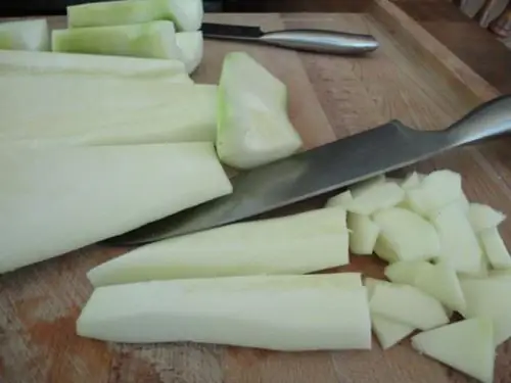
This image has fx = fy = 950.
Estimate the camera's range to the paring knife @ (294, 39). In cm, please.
About 77.7 cm
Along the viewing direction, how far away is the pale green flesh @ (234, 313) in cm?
About 52.2 cm
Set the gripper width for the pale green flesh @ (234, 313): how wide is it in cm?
About 3.6 cm
